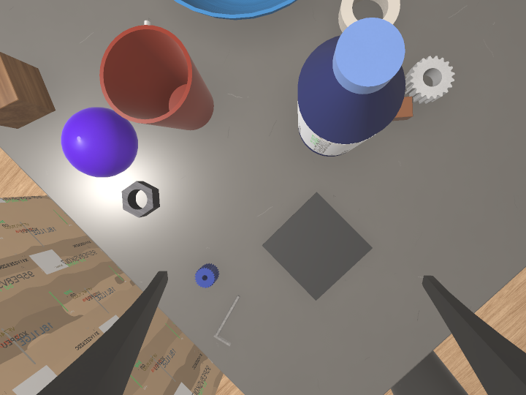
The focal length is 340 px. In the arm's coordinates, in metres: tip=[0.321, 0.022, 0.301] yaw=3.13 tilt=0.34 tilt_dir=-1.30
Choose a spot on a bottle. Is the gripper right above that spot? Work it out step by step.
Bottle: pixel (358, 72)
Going straight down, the gripper lands at: (297, 213)
Error right in the picture ~ 0.026 m
Error up in the picture ~ 0.080 m
Picture right, in the arm's axes = (cos(yaw), sin(yaw)) = (cos(3.13), sin(3.13)) = (-1.000, 0.012)
Picture up, in the arm's axes = (-sin(yaw), cos(yaw)) = (-0.012, -1.000)
Move = error right * picture right + error up * picture up = 0.026 * (-1.000, 0.012) + 0.080 * (-0.012, -1.000) = (-0.027, -0.080) m
New position = tip + move = (0.321, 0.022) + (-0.027, -0.080) = (0.294, -0.058) m
Distance to move = sqrt((-0.027)**2 + (-0.080)**2) = 0.084 m
Lined up (within 0.02 m)? 0.084 >= 0.02, so no
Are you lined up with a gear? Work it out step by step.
Gear: pixel (207, 275)
Going straight down, the gripper lands at: (297, 213)
Error right in the picture ~ -0.088 m
Error up in the picture ~ -0.062 m
Picture right, in the arm's axes = (cos(yaw), sin(yaw)) = (cos(3.13), sin(3.13)) = (-1.000, 0.012)
Picture up, in the arm's axes = (-sin(yaw), cos(yaw)) = (-0.012, -1.000)
Move = error right * picture right + error up * picture up = -0.088 * (-1.000, 0.012) + (-0.062) * (-0.012, -1.000) = (0.089, 0.061) m
New position = tip + move = (0.321, 0.022) + (0.089, 0.061) = (0.410, 0.083) m
Distance to move = sqrt(0.089**2 + 0.061**2) = 0.108 m
Lined up (within 0.02 m)? 0.108 >= 0.02, so no
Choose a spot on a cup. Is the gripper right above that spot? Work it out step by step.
Cup: pixel (154, 80)
Going straight down, the gripper lands at: (297, 213)
Error right in the picture ~ -0.132 m
Error up in the picture ~ 0.123 m
Picture right, in the arm's axes = (cos(yaw), sin(yaw)) = (cos(3.13), sin(3.13)) = (-1.000, 0.012)
Picture up, in the arm's axes = (-sin(yaw), cos(yaw)) = (-0.012, -1.000)
Move = error right * picture right + error up * picture up = -0.132 * (-1.000, 0.012) + 0.123 * (-0.012, -1.000) = (0.131, -0.125) m
New position = tip + move = (0.321, 0.022) + (0.131, -0.125) = (0.452, -0.103) m
Distance to move = sqrt(0.131**2 + (-0.125)**2) = 0.181 m
Lined up (within 0.02 m)? 0.181 >= 0.02, so no
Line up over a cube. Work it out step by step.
Cube: pixel (405, 110)
Going straight down, the gripper lands at: (297, 213)
Error right in the picture ~ 0.096 m
Error up in the picture ~ 0.098 m
Picture right, in the arm's axes = (cos(yaw), sin(yaw)) = (cos(3.13), sin(3.13)) = (-1.000, 0.012)
Picture up, in the arm's axes = (-sin(yaw), cos(yaw)) = (-0.012, -1.000)
Move = error right * picture right + error up * picture up = 0.096 * (-1.000, 0.012) + 0.098 * (-0.012, -1.000) = (-0.097, -0.097) m
New position = tip + move = (0.321, 0.022) + (-0.097, -0.097) = (0.224, -0.075) m
Distance to move = sqrt((-0.097)**2 + (-0.097)**2) = 0.137 m
Lined up before moving (within 0.02 m)? 0.137 >= 0.02, so no
